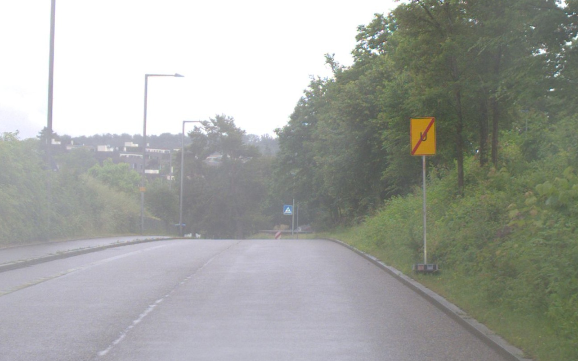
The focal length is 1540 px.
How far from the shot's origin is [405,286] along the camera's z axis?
23491mm

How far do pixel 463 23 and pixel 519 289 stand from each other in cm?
1894

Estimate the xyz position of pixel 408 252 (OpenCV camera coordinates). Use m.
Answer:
(2.51, 1.52, 32.39)

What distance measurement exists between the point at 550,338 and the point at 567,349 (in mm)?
1197

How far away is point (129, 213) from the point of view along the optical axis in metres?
68.1

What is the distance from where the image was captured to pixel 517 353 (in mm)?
13878

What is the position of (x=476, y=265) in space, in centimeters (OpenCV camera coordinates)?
(280, 127, 2304)

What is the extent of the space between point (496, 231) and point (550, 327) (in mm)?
9299

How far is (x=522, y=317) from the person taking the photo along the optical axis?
15972 mm

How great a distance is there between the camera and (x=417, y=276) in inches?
1016

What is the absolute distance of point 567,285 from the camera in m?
15.4

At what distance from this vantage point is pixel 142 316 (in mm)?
17624

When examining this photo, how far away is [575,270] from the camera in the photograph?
634 inches

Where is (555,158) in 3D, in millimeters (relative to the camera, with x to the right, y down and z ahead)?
(5470, -449, 31677)

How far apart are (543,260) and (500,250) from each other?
3.34 m

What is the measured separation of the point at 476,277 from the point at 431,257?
6.47 meters

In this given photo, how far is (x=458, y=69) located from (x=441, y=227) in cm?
627

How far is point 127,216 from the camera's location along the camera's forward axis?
218 feet
